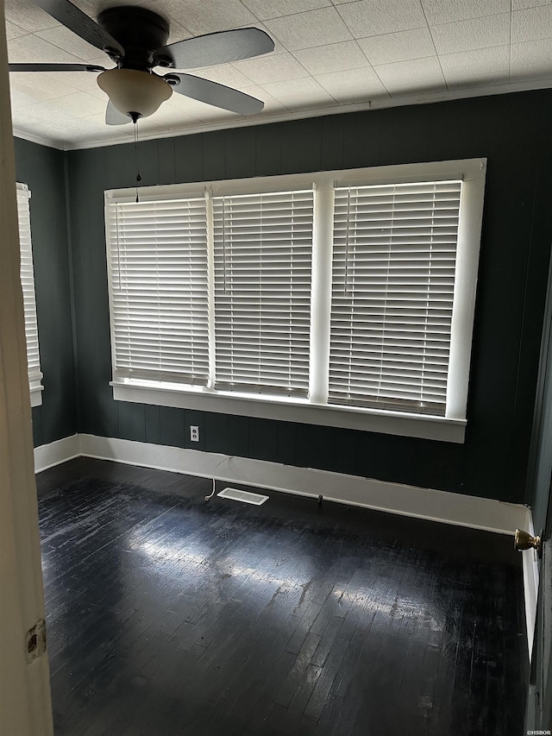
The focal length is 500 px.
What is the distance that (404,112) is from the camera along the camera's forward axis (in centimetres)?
307

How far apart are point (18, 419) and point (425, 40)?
8.02 ft

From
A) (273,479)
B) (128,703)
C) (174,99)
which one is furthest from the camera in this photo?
(273,479)

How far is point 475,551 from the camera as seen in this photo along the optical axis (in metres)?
2.92

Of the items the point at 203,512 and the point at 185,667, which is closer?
the point at 185,667

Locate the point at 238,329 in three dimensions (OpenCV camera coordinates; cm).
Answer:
(-28, -29, 371)

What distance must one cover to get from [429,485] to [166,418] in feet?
6.93

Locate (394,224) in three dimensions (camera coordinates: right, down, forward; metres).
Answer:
(0.74, -0.90, 3.13)

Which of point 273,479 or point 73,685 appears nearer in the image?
point 73,685

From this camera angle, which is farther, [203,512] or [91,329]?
[91,329]

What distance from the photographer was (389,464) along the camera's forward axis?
340cm

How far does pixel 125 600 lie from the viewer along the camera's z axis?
2.46m

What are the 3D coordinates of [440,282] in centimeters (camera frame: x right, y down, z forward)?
(101, -52, 306)

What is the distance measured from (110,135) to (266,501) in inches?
118

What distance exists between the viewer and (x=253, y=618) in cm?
234

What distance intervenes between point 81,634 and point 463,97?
3.45 meters

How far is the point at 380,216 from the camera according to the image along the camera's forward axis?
10.4ft

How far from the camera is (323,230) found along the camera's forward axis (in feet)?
11.0

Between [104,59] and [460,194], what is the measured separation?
2083 millimetres

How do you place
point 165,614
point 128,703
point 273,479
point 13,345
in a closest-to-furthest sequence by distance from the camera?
point 13,345, point 128,703, point 165,614, point 273,479

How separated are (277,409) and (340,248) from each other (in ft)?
4.00

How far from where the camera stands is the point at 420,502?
333 centimetres

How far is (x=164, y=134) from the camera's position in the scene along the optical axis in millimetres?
3748
